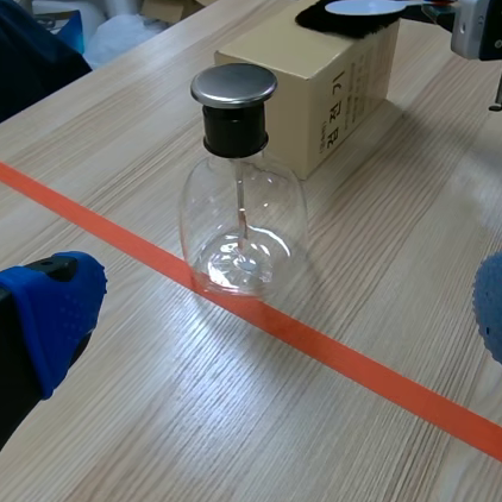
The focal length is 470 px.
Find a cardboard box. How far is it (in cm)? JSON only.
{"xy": [333, 77], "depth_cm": 39.1}
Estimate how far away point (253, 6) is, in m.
0.717
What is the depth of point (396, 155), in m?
0.457
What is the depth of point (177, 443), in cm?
28.2
